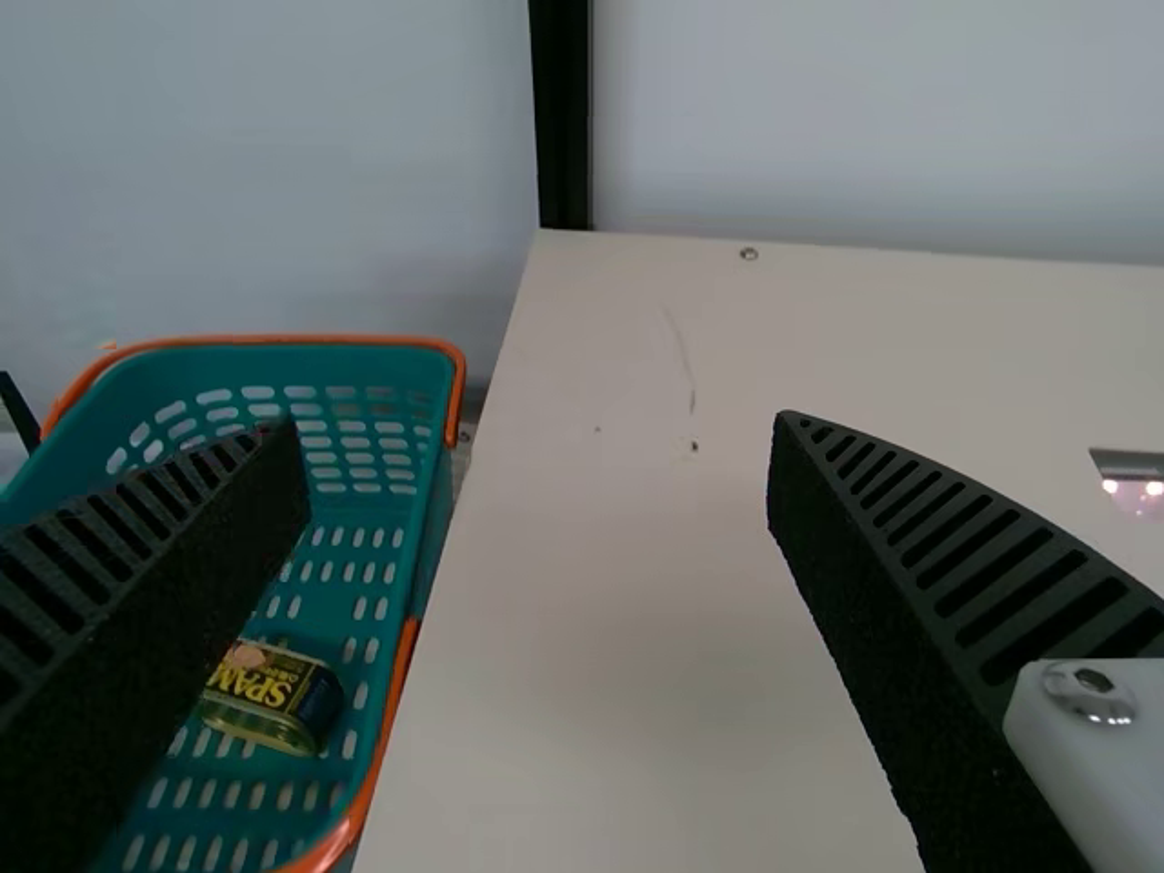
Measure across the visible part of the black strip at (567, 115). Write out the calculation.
Actual size ≈ 4.0 cm
Edge pixels: (535, 115), (590, 115)
Size in the image = 590 - 535 = 55 px
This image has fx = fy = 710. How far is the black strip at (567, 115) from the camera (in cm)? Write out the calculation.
Distance from the camera = focal length × actual size / size in the image = 710 × 4.0 / 55 = 51.6 cm
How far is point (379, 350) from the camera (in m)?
0.55
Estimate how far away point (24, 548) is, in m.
0.09
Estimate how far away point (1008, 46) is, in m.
0.48
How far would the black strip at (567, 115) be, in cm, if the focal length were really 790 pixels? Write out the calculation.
Distance from the camera = focal length × actual size / size in the image = 790 × 4.0 / 55 = 57.5 cm
